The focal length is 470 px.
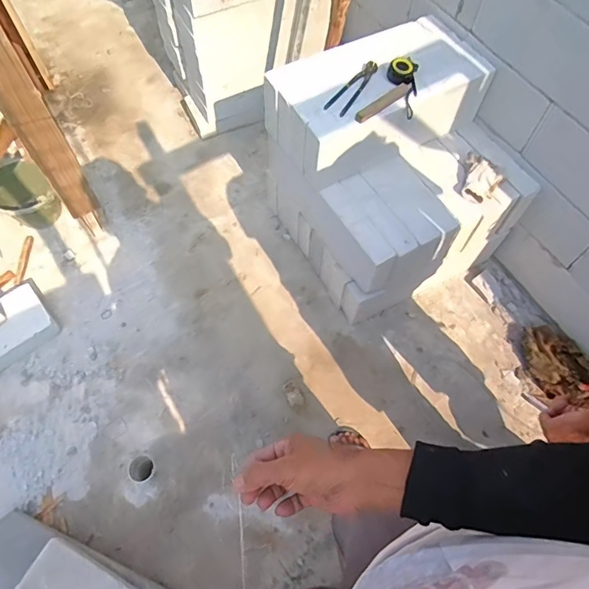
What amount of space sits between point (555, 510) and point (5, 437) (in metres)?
1.510

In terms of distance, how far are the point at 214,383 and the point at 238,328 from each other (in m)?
0.206

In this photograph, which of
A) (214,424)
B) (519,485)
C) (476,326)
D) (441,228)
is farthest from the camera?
(476,326)

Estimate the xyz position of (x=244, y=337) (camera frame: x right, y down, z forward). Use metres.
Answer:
(-0.171, 0.145, 1.603)

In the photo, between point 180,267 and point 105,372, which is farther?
point 180,267

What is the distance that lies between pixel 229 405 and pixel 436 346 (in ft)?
2.315

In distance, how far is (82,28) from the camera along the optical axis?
6.897 ft

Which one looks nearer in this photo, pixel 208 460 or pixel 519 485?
pixel 519 485

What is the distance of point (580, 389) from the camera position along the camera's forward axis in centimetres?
141.4

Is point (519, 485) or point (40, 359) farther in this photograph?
point (40, 359)

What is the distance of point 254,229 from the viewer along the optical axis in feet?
5.954

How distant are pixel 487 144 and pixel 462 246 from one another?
31.3 cm

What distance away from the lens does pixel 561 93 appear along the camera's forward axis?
1.173m

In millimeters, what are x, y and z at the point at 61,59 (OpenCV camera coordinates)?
(-1022, -1030, 2070)

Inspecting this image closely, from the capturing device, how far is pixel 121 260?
1682mm

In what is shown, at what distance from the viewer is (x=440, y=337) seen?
1.590 metres

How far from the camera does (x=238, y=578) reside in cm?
129.0

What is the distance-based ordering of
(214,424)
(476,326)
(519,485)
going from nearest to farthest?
(519,485) → (214,424) → (476,326)

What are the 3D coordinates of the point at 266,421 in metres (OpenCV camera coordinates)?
(-0.087, 0.396, 1.473)

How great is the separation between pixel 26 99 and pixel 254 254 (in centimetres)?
81.0

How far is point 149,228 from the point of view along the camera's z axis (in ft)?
5.686

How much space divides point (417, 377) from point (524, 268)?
0.510 meters

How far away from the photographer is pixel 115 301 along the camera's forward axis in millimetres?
1614
